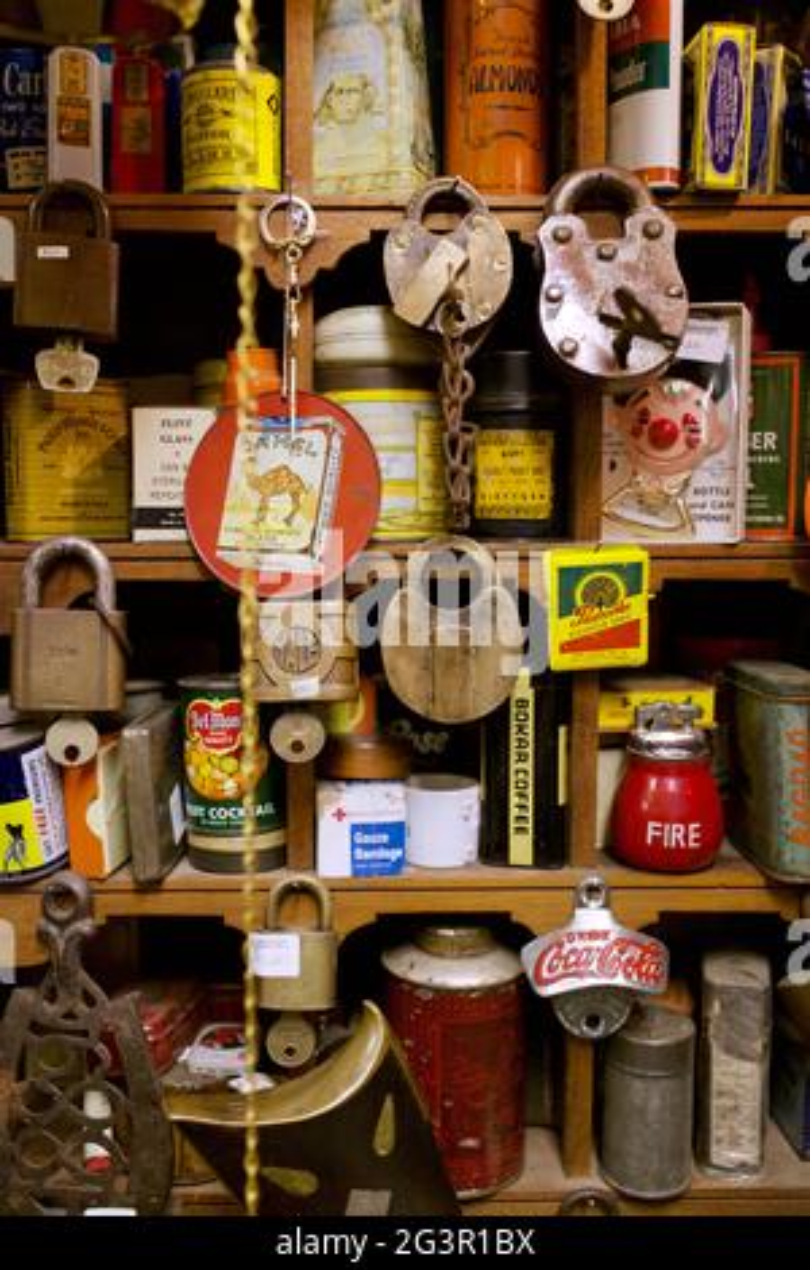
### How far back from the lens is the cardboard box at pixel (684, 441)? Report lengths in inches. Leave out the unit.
39.1

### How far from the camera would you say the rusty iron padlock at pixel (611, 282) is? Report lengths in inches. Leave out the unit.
36.5

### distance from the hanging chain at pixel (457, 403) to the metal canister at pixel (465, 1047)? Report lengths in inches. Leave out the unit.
14.3

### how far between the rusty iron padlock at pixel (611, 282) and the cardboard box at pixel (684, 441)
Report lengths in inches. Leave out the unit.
4.4

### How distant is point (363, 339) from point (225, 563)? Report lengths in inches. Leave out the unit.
5.8

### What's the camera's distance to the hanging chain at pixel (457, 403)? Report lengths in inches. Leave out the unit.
36.5

